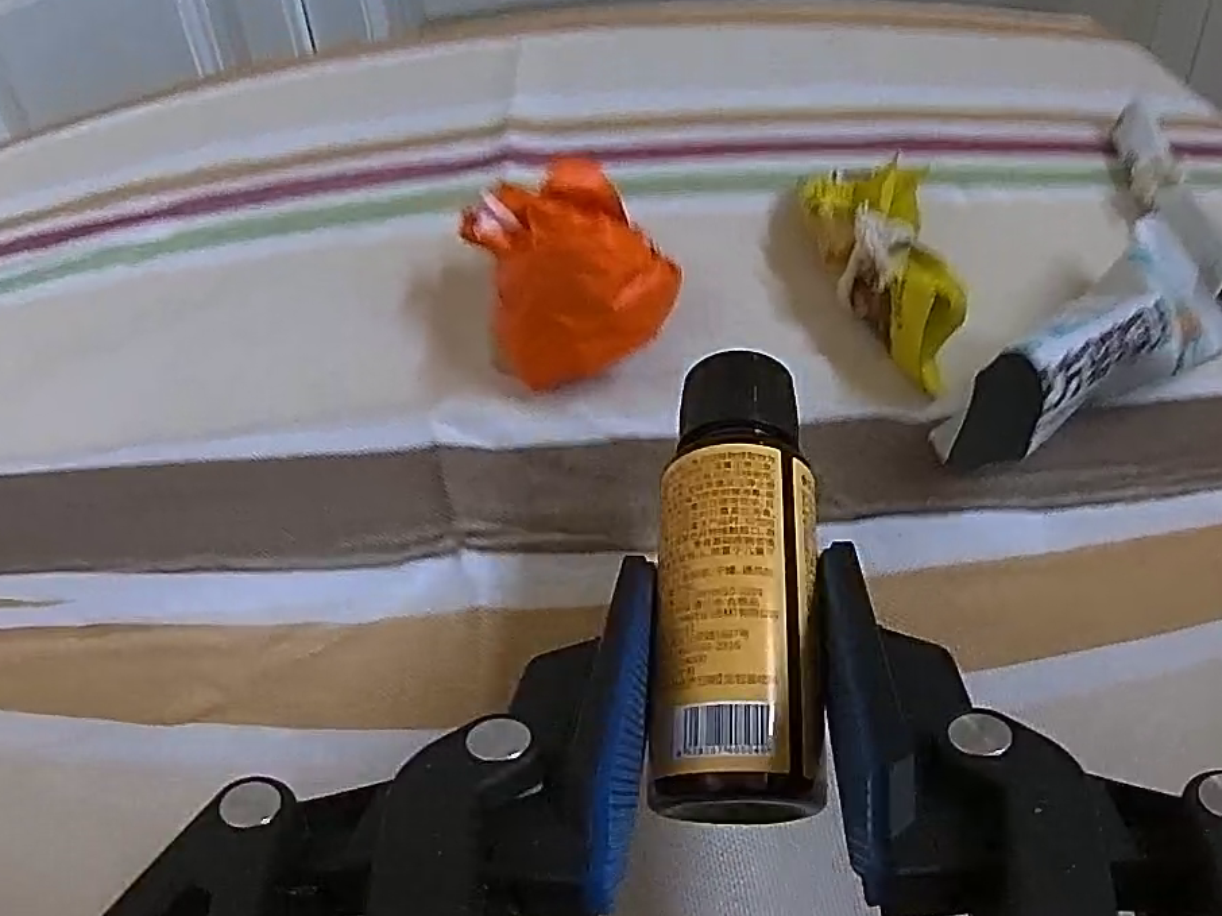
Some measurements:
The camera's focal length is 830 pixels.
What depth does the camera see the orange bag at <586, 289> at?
About 6.7 inches.
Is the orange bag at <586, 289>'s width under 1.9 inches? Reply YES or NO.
YES
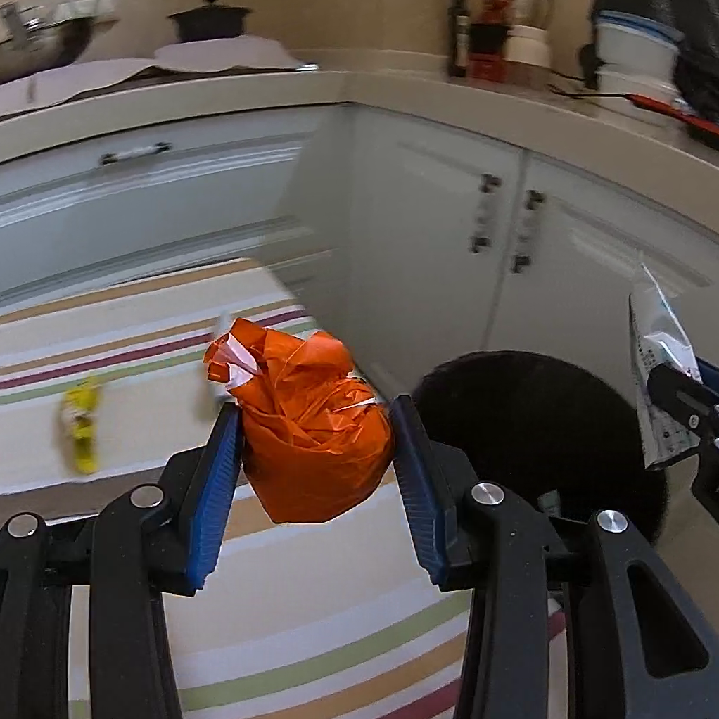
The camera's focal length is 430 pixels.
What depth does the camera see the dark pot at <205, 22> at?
About 30.7 inches.
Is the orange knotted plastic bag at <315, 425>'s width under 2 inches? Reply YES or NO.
YES
